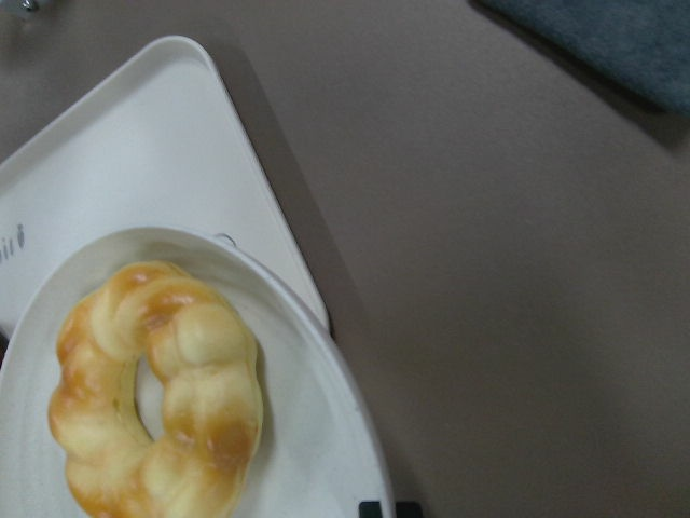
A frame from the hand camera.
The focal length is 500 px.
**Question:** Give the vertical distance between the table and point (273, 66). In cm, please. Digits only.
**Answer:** 0.0

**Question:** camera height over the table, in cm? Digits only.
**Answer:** 25.3

